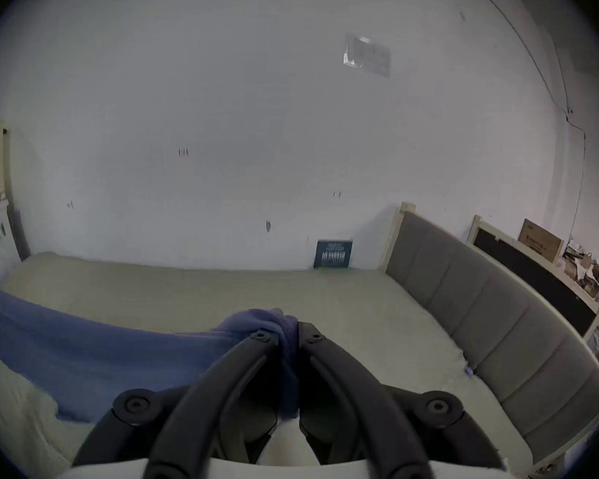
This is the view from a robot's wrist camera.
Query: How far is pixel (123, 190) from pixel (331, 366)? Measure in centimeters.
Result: 87.7 cm
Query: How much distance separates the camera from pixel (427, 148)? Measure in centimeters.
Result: 81.0 cm
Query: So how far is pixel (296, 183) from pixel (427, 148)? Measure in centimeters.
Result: 68.3 cm
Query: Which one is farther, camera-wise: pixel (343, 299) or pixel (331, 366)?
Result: pixel (343, 299)
